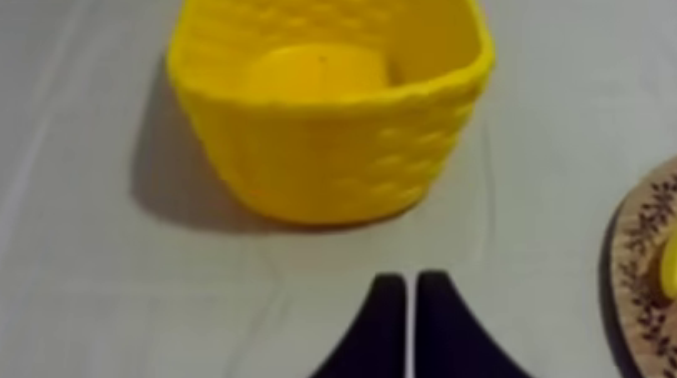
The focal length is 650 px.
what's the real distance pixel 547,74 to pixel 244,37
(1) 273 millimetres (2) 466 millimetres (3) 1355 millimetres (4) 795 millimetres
(1) 273 millimetres
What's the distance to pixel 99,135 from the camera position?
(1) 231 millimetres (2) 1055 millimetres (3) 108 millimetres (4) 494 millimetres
(4) 494 millimetres
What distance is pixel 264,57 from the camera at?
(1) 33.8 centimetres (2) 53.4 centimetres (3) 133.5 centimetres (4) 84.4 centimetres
(2) 53.4 centimetres
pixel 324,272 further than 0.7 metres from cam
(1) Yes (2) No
(2) No
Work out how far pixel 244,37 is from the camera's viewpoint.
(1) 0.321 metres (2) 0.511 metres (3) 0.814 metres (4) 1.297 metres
(2) 0.511 metres
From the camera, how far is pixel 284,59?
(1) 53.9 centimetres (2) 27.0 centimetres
(1) 53.9 centimetres
